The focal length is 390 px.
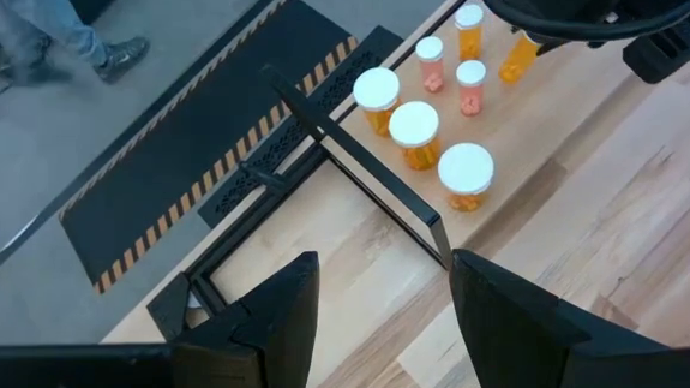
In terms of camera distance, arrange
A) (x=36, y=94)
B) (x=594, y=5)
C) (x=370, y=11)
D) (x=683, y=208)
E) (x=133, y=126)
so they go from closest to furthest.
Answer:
(x=594, y=5) → (x=683, y=208) → (x=370, y=11) → (x=133, y=126) → (x=36, y=94)

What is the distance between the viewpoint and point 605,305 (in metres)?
0.358

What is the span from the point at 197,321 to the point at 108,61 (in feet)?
6.487

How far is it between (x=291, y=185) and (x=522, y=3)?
1.055 feet

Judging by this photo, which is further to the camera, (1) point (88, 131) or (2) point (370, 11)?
(1) point (88, 131)

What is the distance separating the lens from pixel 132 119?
184.3 cm

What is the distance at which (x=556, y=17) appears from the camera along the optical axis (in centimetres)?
23.4

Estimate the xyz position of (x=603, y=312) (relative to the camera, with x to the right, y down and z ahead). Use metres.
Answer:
(0.242, 0.111, 0.357)

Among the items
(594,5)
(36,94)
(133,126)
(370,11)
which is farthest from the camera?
(36,94)

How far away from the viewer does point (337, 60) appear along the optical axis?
160.5 cm

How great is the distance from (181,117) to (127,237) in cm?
56.8

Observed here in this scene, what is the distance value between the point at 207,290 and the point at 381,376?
0.737 feet

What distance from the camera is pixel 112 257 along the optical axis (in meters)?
1.600

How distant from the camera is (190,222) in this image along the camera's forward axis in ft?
5.034

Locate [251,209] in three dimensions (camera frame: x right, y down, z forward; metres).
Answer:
(-0.116, 0.020, 0.485)

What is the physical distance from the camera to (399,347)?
0.396 metres

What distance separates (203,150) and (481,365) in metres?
1.692

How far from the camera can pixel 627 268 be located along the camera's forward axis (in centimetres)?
36.4

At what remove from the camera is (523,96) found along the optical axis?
405 millimetres

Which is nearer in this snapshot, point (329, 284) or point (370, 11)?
point (329, 284)

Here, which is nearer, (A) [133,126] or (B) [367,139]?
(B) [367,139]

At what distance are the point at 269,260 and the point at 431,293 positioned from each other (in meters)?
0.195

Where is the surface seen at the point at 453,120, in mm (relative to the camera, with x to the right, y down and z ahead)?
(116, -78, 418)
